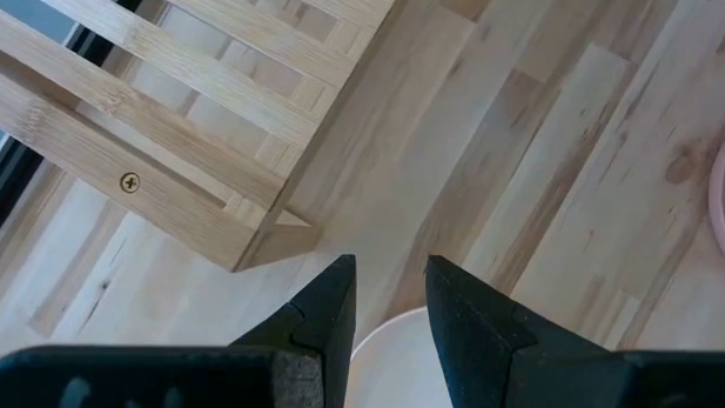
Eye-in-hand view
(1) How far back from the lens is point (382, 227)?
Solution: 0.313 meters.
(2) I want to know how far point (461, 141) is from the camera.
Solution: 0.314 meters.
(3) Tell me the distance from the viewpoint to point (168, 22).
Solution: 0.339 meters.
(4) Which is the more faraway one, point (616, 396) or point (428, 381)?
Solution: Point (428, 381).
